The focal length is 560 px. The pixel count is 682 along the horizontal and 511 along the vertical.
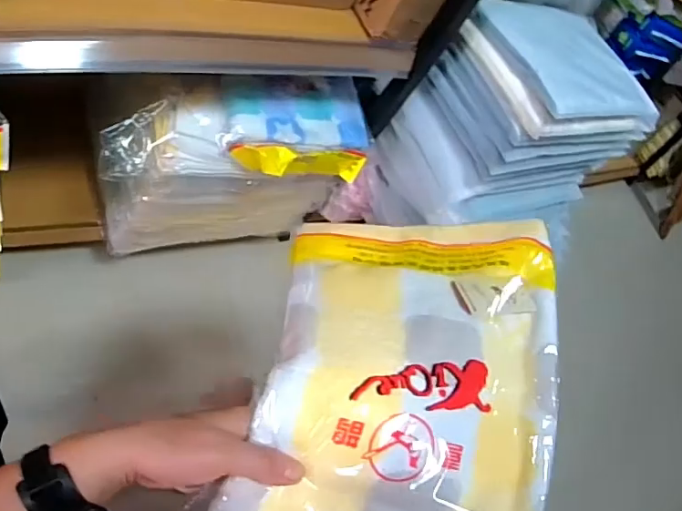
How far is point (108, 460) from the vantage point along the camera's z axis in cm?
30.2

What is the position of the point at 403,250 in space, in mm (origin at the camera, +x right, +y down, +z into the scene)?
(55, -4, 490)

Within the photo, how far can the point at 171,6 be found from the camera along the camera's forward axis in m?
0.632

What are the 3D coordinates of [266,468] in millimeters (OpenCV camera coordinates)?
(-37, 131, 327)

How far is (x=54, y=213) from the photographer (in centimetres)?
91.0

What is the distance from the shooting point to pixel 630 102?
891mm

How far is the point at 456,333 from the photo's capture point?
16.26 inches

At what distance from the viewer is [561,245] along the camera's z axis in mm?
1206

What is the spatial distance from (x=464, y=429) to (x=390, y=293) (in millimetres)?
126

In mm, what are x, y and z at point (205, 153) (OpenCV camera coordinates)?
(-192, -145, 773)

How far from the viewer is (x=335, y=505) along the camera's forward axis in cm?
33.4

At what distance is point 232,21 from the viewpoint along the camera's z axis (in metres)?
0.696

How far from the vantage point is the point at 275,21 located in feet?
2.406

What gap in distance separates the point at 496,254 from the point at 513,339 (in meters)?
0.081

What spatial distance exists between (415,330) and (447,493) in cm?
11.9
